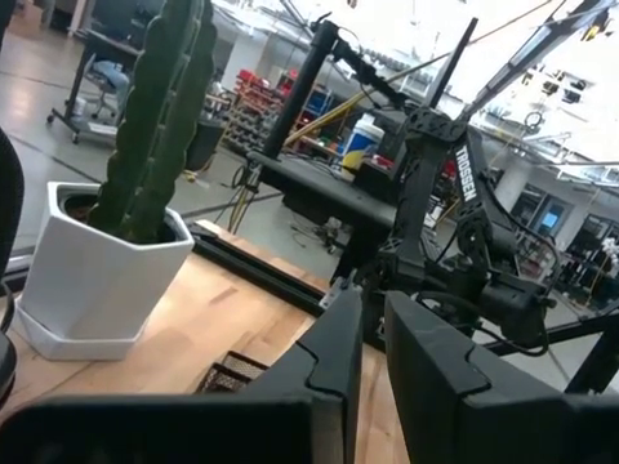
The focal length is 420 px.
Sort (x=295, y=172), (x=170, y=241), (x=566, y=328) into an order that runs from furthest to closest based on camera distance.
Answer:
(x=295, y=172) > (x=566, y=328) > (x=170, y=241)

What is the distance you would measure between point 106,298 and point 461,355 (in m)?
0.393

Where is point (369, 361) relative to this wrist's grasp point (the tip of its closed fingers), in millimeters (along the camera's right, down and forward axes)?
(79, 190, 560)

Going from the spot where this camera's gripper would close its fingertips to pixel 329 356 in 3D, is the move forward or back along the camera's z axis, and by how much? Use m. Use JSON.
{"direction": "back", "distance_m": 0.039}

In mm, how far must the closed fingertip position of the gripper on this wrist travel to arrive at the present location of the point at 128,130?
335

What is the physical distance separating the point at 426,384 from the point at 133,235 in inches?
15.11

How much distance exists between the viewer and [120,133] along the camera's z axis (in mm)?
375

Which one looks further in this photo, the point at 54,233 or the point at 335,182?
the point at 335,182

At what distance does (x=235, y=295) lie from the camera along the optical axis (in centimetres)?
68.7

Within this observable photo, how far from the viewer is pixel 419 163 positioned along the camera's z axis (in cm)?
69.4

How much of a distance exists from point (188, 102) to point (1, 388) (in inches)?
10.68

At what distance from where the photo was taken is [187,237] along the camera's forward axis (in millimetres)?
446

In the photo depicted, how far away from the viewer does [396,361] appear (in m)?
0.089

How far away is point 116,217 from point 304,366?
37.1cm

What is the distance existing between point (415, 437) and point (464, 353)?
0.066 feet

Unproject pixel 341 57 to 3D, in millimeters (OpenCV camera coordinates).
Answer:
(80, -436, 1034)

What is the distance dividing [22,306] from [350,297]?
412mm

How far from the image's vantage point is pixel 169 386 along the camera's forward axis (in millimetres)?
440

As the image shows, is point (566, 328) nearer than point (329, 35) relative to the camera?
Yes

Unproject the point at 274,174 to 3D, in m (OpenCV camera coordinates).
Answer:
(-0.098, -0.164, 1.207)

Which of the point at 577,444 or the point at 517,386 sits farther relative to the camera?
the point at 517,386

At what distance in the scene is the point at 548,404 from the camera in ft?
0.123

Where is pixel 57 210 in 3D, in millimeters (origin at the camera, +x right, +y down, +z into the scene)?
(-215, -18, 372)

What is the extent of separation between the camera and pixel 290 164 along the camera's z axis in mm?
1299

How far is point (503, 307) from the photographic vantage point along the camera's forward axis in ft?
1.656

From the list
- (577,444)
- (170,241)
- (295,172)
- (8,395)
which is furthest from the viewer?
(295,172)

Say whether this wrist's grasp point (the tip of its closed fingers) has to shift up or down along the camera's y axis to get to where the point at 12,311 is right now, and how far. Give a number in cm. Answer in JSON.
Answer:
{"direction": "down", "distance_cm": 5.4}
